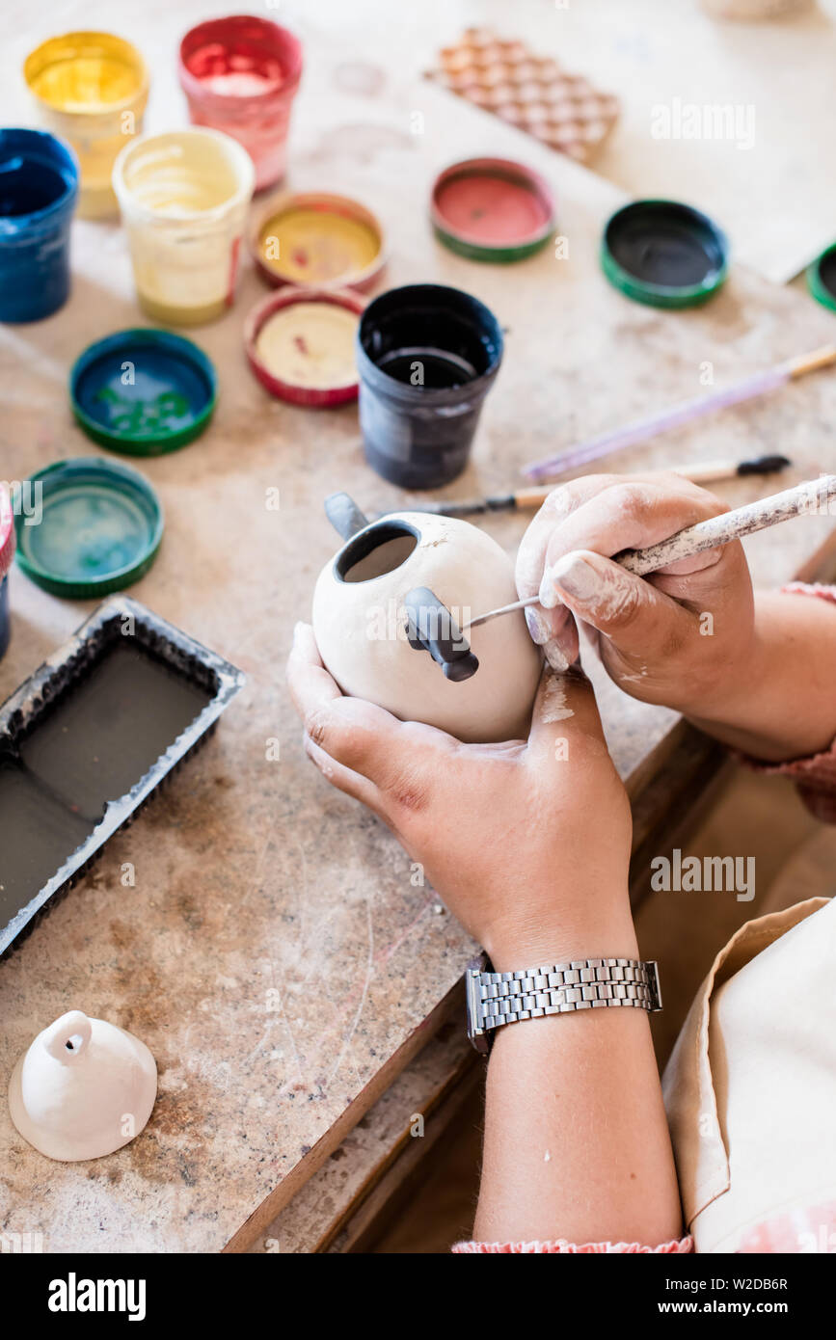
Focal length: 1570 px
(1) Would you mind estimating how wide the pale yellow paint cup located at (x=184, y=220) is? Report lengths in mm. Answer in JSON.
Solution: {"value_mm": 53}
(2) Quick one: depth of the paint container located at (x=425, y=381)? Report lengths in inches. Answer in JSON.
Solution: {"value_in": 26.0}
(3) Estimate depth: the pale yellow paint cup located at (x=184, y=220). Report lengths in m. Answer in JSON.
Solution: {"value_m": 0.655}
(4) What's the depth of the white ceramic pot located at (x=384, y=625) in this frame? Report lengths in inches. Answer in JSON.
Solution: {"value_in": 21.0}
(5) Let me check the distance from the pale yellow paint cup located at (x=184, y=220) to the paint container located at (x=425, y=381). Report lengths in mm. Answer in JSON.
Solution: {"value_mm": 121}
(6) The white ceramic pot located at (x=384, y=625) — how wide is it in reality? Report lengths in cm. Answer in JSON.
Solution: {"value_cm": 9.1}
